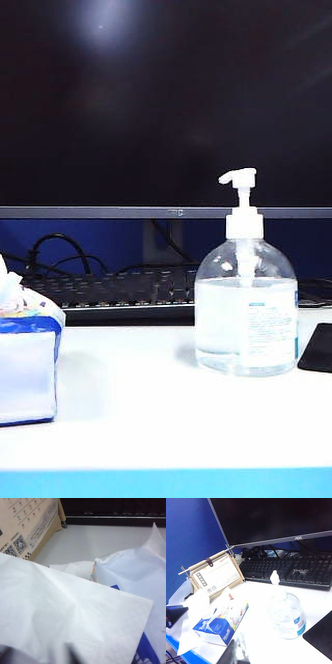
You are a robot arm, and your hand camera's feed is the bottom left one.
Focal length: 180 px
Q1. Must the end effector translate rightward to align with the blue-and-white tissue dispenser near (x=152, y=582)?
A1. Yes.

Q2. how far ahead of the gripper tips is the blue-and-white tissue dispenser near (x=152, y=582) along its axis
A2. 6.7 centimeters in the pointing direction.

